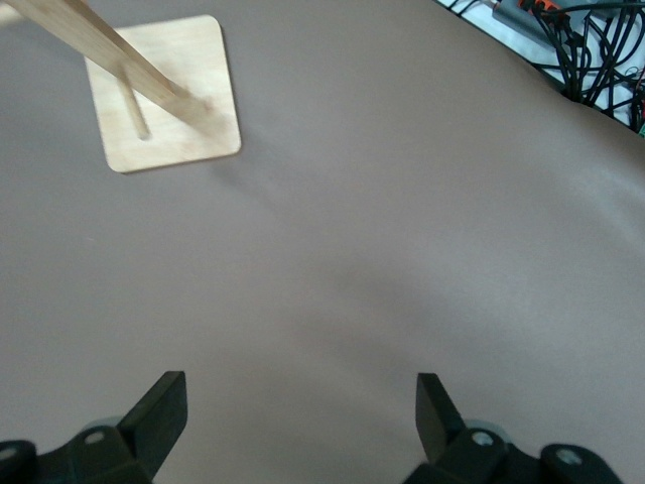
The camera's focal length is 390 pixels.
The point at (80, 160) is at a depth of 47.4 cm.
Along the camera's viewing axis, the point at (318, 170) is 48.8 cm out.
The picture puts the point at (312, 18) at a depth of 47.0 cm.
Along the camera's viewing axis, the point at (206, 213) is 48.7 cm out.
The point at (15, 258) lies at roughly 48.1 cm from the camera.
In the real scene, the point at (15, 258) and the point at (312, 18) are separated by 47.1 cm, point to point.
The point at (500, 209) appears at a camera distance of 50.3 cm.
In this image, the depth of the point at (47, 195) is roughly 47.6 cm.
